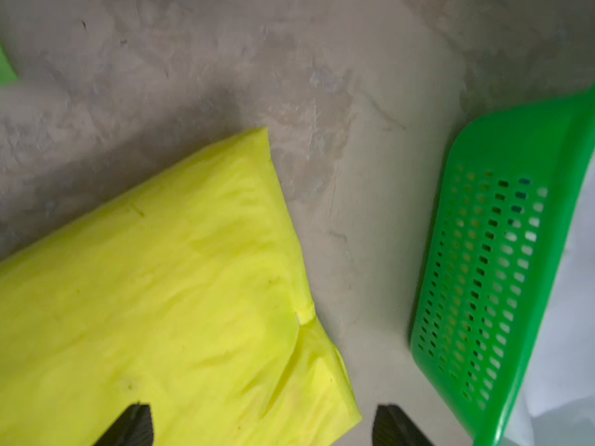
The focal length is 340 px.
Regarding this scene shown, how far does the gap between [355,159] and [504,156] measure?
8.3cm

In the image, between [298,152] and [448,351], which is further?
[448,351]

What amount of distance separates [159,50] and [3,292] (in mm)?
121

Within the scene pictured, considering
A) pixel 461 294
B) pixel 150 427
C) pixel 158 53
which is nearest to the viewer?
pixel 150 427

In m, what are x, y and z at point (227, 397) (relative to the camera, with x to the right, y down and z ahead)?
(-0.040, 0.093, 0.187)

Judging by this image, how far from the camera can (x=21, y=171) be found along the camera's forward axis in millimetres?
146

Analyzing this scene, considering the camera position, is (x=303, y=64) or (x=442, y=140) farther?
(x=442, y=140)

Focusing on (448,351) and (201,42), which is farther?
(448,351)

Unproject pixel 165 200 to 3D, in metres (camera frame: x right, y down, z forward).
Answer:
(-0.058, -0.009, 0.143)

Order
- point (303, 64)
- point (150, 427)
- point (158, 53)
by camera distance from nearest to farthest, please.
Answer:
1. point (150, 427)
2. point (158, 53)
3. point (303, 64)

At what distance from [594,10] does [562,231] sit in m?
0.222

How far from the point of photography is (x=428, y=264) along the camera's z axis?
0.264 metres

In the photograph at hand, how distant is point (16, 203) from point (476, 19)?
0.288 meters

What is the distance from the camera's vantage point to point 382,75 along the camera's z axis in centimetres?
21.6

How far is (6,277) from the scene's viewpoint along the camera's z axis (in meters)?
0.130

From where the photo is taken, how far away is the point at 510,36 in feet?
0.827

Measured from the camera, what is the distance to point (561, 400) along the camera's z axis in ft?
0.830

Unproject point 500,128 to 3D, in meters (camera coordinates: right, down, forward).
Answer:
(0.119, -0.052, 0.213)

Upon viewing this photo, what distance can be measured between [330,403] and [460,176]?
0.554 feet

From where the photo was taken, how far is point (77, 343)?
0.144m

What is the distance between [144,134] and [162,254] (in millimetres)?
60

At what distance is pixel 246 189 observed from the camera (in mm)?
158

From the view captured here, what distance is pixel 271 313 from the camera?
19.0 cm
